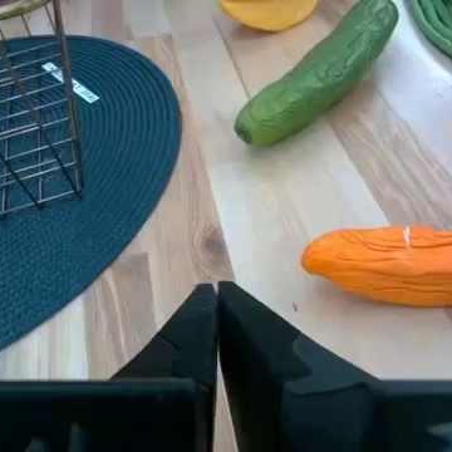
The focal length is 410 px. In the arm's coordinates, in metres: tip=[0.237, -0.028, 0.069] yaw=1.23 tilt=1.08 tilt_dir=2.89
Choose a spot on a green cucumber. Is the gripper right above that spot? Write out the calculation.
Green cucumber: at (299, 98)
Going straight down, the gripper lands at: (229, 405)
Error right in the picture ~ 0.059 m
Error up in the picture ~ 0.169 m
Picture right, in the arm's axes = (cos(yaw), sin(yaw)) = (cos(1.23), sin(1.23)) = (0.334, 0.942)
Picture up, in the arm's axes = (-sin(yaw), cos(yaw)) = (-0.942, 0.334)
Move = error right * picture right + error up * picture up = 0.059 * (0.334, 0.942) + 0.169 * (-0.942, 0.334) = (-0.139, 0.112) m
Goal = tip + move = (0.237, -0.028) + (-0.139, 0.112) = (0.098, 0.084) m
Distance to move = sqrt((-0.139)**2 + 0.112**2) = 0.179 m
Lined up (within 0.02 m)? 0.179 >= 0.02, so no
